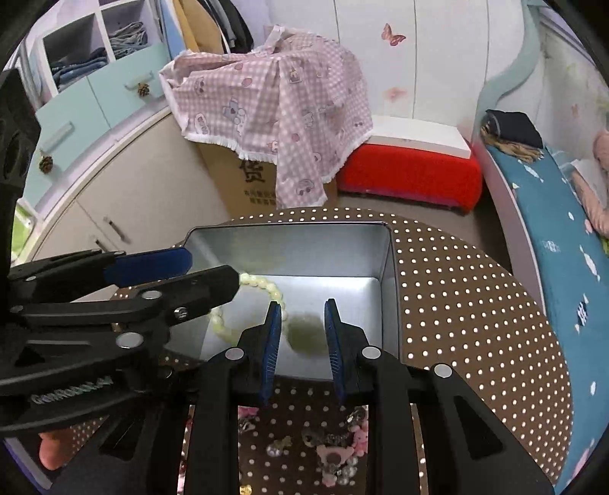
### Can you tell how far point column 199, row 260 is from the camera? Tell me briefly.
175 mm from the camera.

### between point column 418, row 342 and point column 218, row 203 which is further from camera
Tell me briefly.
Probably point column 218, row 203.

### Who is nearer to the camera, point column 318, row 435 or point column 312, row 213? Answer in a sentence.
I'd say point column 318, row 435.

### How much distance separates the camera from point column 391, row 249? Tell me briefly.
Looks like 129 mm.

### What's the depth of point column 450, row 346 in this frame? Tell me briefly.
Depth: 143 mm.

### Calculate the distance from point column 318, row 435 to point column 418, row 342. Tell me briefly.
Around 99 mm.

### Work out how far point column 199, row 260 is from point column 218, row 203. Answer in a sentence.
It comes to 930 mm.

### Point column 450, row 346 from point column 312, row 213, distance? Tell me briefly.
About 187 mm.

